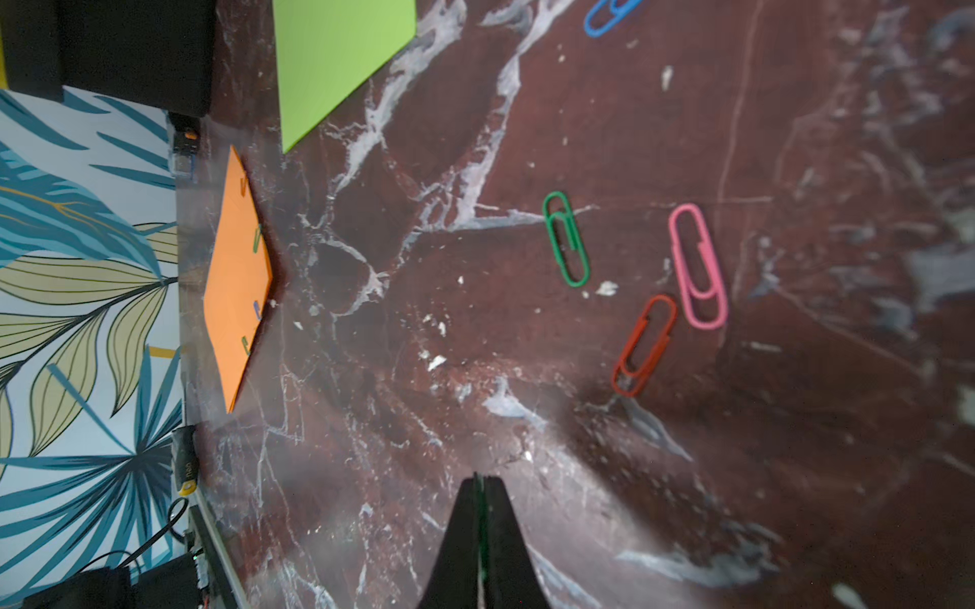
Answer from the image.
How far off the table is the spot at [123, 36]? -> Around 6.6 centimeters
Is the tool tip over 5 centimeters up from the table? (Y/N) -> N
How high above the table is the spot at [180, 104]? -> Around 2.4 centimeters
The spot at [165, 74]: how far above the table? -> Around 3.7 centimeters
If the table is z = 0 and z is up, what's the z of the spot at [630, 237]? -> Around 0.0 centimeters
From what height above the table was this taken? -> Around 9.7 centimeters
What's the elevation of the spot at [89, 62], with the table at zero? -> Around 8.7 centimeters
